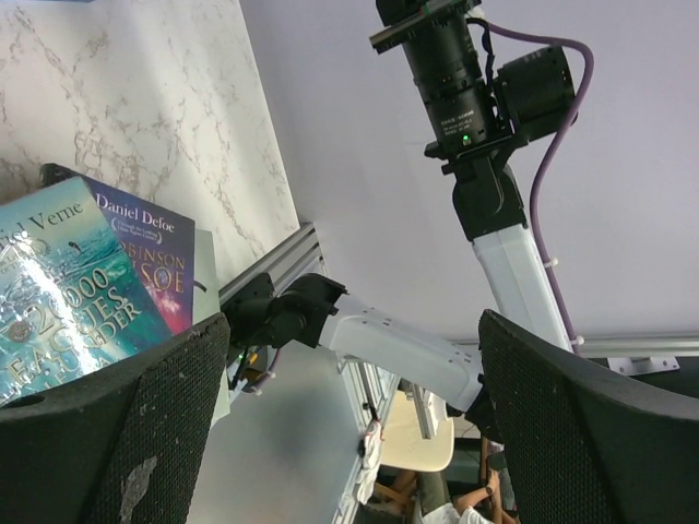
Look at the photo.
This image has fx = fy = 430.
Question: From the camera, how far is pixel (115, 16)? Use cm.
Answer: 44.4cm

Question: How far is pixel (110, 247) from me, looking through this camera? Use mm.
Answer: 318mm

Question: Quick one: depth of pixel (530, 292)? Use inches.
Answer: 16.6in

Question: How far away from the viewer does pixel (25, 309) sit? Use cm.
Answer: 25.7cm

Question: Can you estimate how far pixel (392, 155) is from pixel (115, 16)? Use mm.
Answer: 434mm

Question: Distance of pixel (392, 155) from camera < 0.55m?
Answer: no

